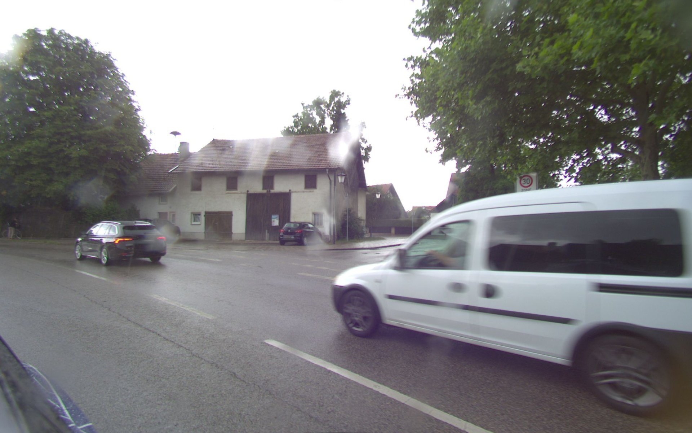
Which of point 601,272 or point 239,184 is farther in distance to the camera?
point 239,184

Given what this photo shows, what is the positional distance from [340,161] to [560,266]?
2379 cm

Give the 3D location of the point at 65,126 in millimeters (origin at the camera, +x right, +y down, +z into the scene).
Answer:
(-17795, -5603, 23267)

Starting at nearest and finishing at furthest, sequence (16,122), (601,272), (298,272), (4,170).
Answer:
1. (601,272)
2. (298,272)
3. (4,170)
4. (16,122)

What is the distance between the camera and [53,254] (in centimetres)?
1679

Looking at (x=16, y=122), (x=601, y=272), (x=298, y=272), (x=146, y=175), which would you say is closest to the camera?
(x=601, y=272)

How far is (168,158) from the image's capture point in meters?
34.7

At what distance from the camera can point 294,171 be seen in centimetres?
2587

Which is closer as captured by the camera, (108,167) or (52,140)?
(52,140)

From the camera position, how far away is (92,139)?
24.3 m

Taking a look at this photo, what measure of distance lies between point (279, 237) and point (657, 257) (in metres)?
20.3

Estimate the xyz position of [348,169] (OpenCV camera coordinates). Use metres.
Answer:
(0.66, -3.80, 30.87)

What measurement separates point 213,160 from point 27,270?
19636 millimetres

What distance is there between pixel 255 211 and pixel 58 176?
13059 mm

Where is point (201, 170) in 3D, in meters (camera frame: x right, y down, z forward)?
(-10.93, -3.40, 28.20)

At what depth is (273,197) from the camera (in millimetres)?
27231

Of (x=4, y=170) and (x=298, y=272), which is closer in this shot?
(x=298, y=272)

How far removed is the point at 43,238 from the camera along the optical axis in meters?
26.5

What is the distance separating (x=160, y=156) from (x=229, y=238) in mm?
13934

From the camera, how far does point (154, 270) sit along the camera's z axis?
11174mm

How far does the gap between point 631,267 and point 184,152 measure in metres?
36.2

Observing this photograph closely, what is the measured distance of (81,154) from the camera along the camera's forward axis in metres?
23.2

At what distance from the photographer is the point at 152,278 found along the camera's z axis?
9.41 metres
